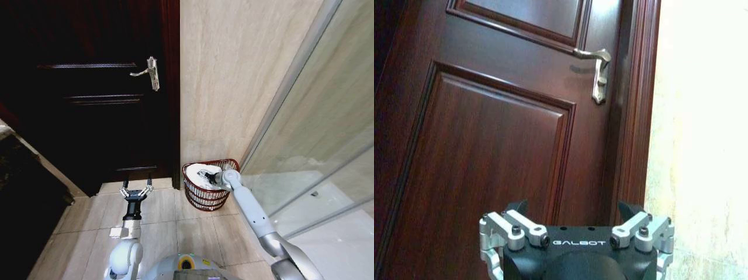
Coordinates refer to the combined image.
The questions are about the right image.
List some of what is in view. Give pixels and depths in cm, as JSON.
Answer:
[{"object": "metal handle", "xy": [598, 70], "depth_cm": 62.8}]

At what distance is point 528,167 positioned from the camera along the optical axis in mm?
565

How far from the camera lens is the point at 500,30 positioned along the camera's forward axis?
2.013 feet

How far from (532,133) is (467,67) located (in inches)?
9.80

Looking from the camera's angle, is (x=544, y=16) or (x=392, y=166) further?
(x=544, y=16)

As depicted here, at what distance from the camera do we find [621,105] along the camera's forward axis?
0.547 meters

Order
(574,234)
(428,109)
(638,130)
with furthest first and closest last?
1. (428,109)
2. (638,130)
3. (574,234)

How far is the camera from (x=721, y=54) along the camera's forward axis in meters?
0.588

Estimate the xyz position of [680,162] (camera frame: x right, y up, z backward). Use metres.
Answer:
(0.318, -0.042, -0.517)

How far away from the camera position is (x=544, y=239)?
0.123 m

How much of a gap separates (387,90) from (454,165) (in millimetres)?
249

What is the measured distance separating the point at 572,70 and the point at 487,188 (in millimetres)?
381

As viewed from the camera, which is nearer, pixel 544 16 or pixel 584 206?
pixel 584 206

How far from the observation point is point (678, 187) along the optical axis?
50.6cm

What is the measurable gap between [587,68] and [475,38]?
0.364 metres

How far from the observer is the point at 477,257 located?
0.516 m

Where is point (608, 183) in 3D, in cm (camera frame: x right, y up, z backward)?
(12.5, -8.9, -53.5)

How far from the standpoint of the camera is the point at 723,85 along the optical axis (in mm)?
571
